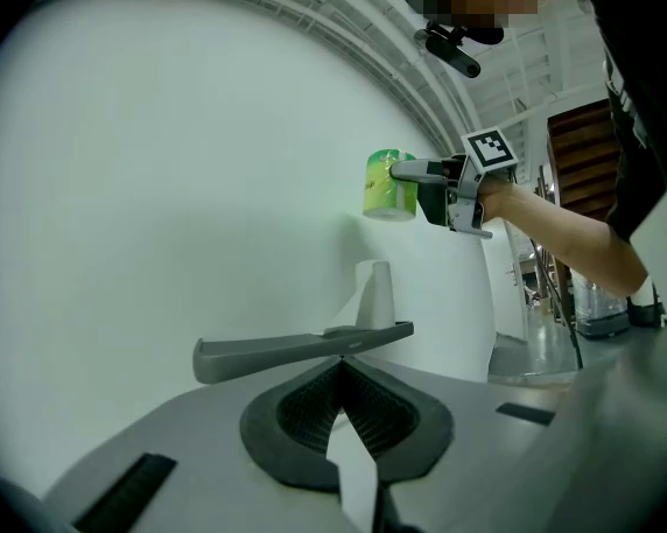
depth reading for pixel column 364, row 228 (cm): 38.4
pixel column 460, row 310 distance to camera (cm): 75.4
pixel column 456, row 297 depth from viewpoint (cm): 74.3
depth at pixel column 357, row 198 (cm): 39.0
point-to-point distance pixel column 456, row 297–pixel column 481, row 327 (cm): 73.6
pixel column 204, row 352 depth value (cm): 11.8
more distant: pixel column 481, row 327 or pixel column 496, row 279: pixel column 496, row 279
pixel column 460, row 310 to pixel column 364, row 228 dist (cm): 74.6
